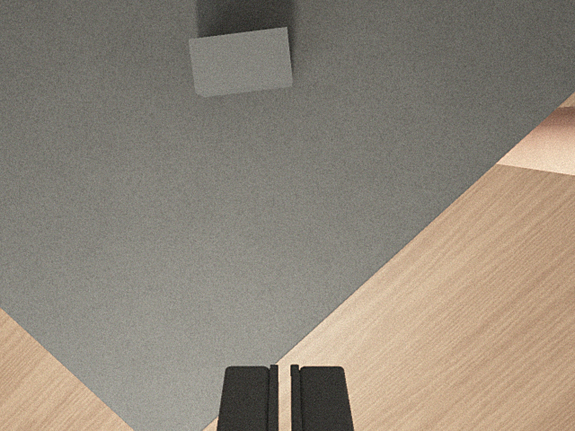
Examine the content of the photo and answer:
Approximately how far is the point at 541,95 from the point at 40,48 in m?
0.385

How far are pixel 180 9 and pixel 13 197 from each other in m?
0.200

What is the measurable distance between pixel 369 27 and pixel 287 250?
0.599 feet

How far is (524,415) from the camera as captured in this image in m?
1.119

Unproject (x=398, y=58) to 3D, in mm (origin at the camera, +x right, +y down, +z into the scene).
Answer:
(84, -119, 395)

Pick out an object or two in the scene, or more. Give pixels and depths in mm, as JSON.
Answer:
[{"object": "block", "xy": [241, 62], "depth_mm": 354}]

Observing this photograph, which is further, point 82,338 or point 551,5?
point 82,338

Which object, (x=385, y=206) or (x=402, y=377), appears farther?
(x=402, y=377)

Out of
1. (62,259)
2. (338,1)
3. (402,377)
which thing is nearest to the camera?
(338,1)

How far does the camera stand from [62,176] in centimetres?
40.7

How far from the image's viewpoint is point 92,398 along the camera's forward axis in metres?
1.105

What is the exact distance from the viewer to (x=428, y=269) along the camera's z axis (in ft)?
3.497

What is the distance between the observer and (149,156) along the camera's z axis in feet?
1.329

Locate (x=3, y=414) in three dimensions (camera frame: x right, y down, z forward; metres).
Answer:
(-0.623, 0.436, 1.109)

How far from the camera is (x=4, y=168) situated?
0.405 meters

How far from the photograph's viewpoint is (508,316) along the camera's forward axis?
1084 mm

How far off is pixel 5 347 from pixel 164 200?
2.925 feet

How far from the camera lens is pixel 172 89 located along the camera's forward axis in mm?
397
